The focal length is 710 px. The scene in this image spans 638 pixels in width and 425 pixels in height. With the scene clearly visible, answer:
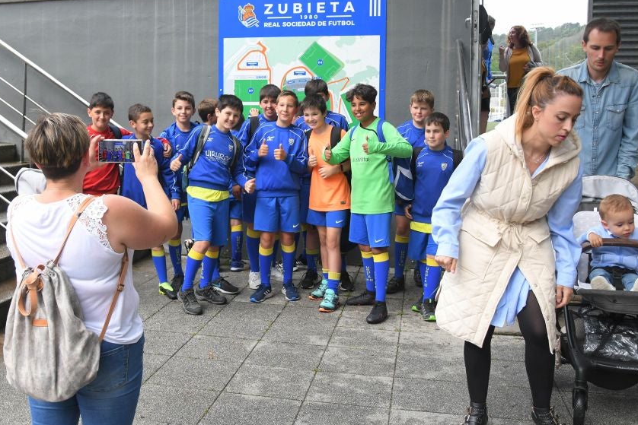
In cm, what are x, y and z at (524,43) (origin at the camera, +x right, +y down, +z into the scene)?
(227, -187, 794)

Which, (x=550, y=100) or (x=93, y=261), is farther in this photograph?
(x=550, y=100)

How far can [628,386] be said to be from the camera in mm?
4003

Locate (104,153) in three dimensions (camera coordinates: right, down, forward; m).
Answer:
(-0.83, -0.23, 2.67)

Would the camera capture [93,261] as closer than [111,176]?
Yes

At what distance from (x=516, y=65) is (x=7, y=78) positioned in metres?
6.13

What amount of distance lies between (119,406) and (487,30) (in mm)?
5835

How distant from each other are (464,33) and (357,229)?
9.22ft

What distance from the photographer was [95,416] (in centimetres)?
251

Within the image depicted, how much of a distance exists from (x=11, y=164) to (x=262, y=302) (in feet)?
12.4

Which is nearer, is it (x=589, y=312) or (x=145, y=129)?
(x=589, y=312)

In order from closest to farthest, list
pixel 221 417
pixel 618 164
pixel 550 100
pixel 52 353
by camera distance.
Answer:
pixel 52 353
pixel 550 100
pixel 221 417
pixel 618 164

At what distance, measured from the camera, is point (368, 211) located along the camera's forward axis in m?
5.94

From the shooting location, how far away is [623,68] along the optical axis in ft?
15.8

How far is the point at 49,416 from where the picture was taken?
8.22 feet

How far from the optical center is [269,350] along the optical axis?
5.08 metres

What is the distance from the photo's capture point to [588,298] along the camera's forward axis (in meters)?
3.96

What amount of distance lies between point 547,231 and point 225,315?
10.1ft

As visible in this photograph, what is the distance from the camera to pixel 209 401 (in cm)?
416

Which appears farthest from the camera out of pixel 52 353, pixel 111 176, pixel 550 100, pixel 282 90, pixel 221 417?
pixel 282 90

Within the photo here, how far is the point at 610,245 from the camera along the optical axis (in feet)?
13.8

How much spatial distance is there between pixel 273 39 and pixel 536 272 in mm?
5135

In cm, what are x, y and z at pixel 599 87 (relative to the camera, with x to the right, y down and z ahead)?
(185, -84, 482)
